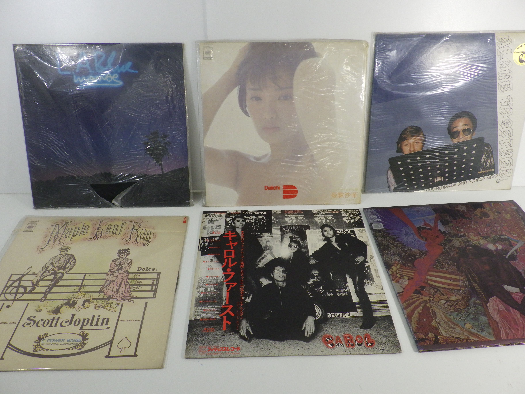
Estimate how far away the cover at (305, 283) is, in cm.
73.5
